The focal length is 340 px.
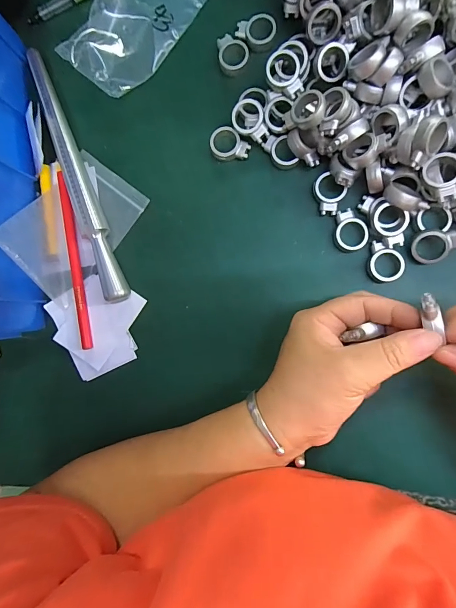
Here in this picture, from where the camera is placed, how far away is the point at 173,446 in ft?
0.766

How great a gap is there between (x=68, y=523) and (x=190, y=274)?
19.1 centimetres

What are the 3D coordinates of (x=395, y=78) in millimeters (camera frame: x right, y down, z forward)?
(121, -163, 249)

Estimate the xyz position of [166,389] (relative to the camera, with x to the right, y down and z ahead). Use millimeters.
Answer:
(-53, 74, 295)

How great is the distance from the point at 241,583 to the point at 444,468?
213 mm

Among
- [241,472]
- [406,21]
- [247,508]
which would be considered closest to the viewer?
[247,508]

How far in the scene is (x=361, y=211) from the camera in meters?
0.277

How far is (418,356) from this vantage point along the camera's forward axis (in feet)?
0.636

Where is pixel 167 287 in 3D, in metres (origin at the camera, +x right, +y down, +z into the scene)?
(-0.053, -0.015, 0.300)

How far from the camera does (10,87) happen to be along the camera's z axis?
0.942ft

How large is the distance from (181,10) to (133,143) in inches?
4.68

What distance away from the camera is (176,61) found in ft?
0.984

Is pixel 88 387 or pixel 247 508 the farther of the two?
pixel 88 387

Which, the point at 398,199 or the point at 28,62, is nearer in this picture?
the point at 398,199

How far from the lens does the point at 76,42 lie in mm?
293

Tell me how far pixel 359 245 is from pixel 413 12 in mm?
162

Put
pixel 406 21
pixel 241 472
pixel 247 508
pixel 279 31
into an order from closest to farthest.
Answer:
pixel 247 508 → pixel 241 472 → pixel 406 21 → pixel 279 31

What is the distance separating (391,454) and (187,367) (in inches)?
7.12

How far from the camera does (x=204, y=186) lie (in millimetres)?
299

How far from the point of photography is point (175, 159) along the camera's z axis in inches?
11.88

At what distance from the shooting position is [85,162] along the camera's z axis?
30.6 cm

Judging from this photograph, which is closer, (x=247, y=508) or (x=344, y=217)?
(x=247, y=508)

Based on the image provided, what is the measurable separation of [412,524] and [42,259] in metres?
0.328
